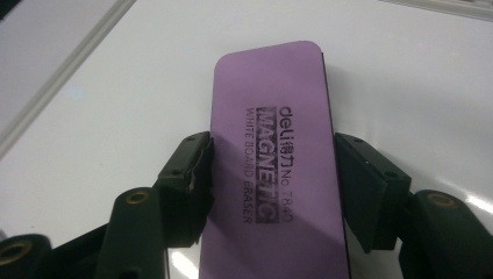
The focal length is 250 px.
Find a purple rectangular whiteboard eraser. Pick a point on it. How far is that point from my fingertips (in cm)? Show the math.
Where the fingertips would meet: at (266, 154), depth ≈ 11.2 cm
Purple rectangular whiteboard eraser: at (272, 236), depth ≈ 7.8 cm
Ahead = object depth − fingertip depth = 7.8 − 11.2 = -3.4 cm
Right of the fingertips ≈ -0.1 cm
Down from the fingertips ≈ 2.3 cm
Distance = √(ahead² + right² + down²) = √((-3.4)² + (-0.1)² + 2.3²) = 4.1 cm
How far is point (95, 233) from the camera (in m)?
0.063
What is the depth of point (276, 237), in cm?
7.7
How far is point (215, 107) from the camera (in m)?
0.099
